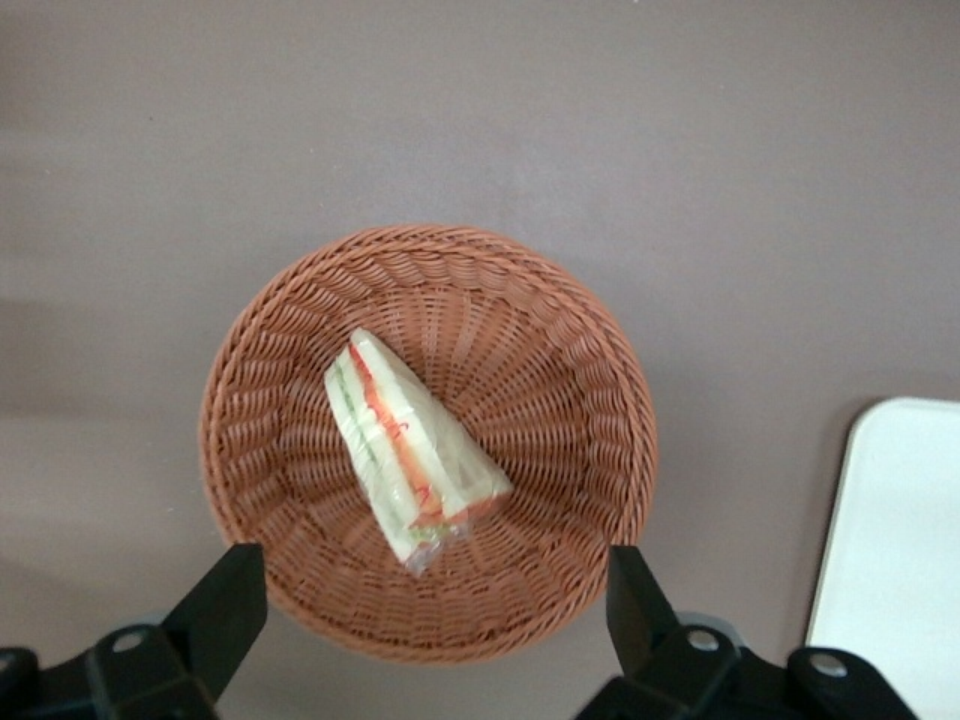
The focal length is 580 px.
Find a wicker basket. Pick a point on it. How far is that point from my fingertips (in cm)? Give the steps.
Where the fingertips would meet: pixel (440, 554), depth ~ 16.3 cm
Wicker basket: pixel (525, 356), depth ~ 40.0 cm
Forward = object depth - fingertip depth = 40.0 - 16.3 = 23.7 cm
Right of the fingertips ~ 4.1 cm
Down from the fingertips ~ -6.0 cm
Total distance = sqrt(forward**2 + right**2 + down**2) = sqrt(23.7**2 + 4.1**2 + (-6.0)**2) = 24.8 cm
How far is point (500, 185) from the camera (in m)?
0.40
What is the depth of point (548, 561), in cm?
41.2
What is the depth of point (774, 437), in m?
0.42
